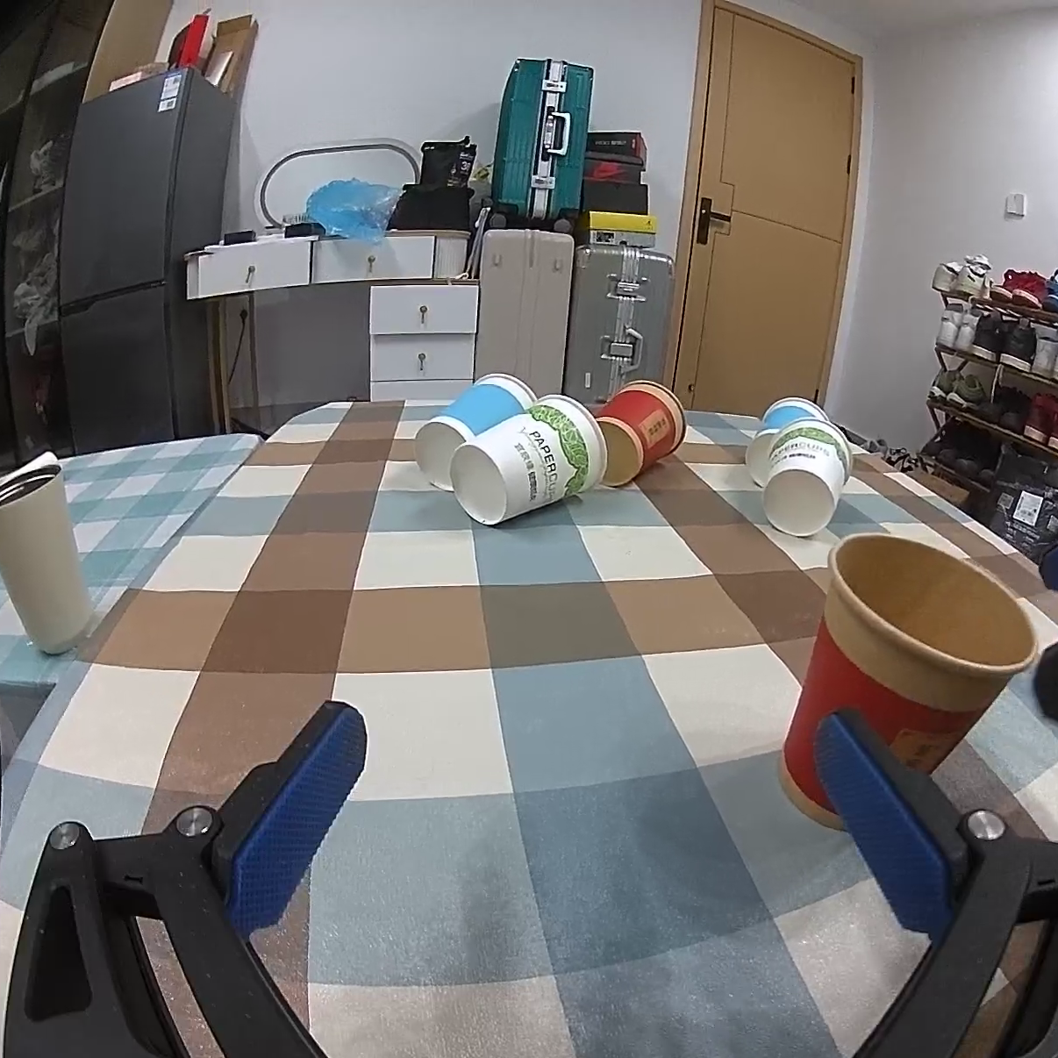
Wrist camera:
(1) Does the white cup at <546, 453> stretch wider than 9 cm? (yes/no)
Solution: no
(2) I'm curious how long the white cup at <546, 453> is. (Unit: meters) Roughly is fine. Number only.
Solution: 0.10
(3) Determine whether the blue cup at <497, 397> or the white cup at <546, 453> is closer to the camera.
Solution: white cup
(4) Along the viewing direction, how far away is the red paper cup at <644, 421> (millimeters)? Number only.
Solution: 402
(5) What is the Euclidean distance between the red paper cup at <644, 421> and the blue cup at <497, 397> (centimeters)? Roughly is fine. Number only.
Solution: 11
